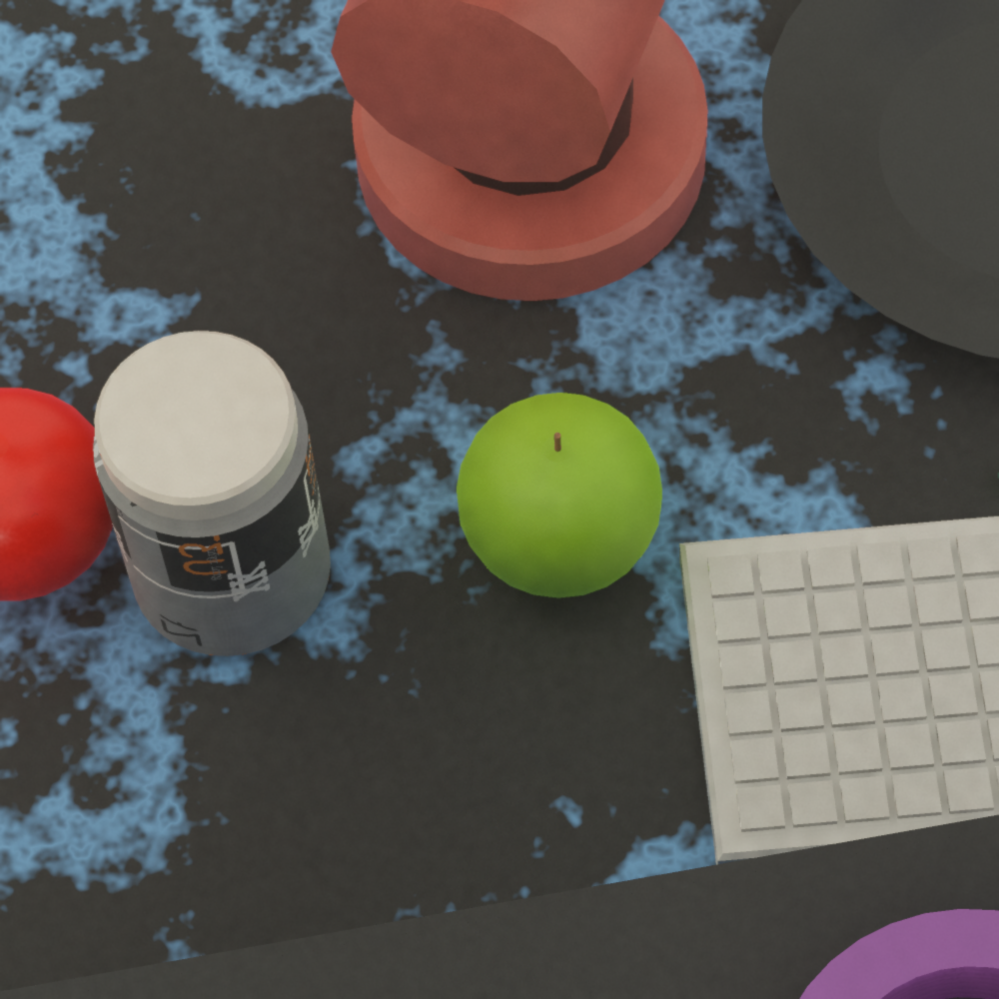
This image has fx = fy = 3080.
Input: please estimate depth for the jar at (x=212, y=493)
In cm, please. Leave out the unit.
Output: 107
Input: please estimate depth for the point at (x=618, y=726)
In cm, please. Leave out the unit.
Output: 115
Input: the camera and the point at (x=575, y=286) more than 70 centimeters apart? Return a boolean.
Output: true
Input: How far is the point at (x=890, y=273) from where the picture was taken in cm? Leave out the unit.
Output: 123
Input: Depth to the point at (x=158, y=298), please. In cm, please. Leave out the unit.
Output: 125
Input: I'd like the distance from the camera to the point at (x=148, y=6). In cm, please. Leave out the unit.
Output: 132
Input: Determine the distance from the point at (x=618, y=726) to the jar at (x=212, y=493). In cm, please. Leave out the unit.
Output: 19
